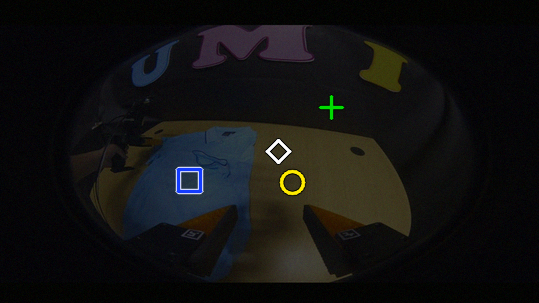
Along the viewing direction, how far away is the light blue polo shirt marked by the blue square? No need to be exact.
29 cm
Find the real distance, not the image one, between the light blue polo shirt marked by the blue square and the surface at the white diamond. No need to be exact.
27 cm
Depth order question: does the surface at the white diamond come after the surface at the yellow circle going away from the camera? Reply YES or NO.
YES
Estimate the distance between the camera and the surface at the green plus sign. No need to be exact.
44 cm
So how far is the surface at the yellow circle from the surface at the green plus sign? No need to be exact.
35 cm
